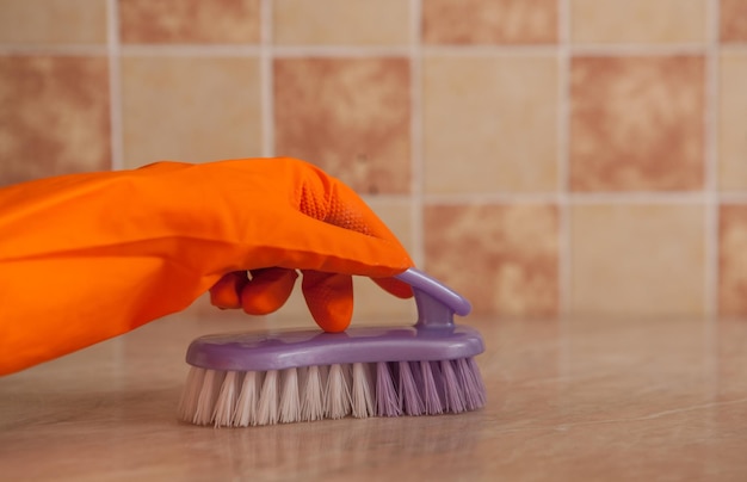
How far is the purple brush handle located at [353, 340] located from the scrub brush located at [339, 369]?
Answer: about 1.6 cm
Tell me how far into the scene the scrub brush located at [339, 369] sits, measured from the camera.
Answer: about 76.3 cm
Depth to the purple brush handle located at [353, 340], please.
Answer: about 76.2 cm
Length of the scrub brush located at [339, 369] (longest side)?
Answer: about 14.5 cm
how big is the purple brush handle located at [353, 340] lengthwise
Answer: about 14.0 cm
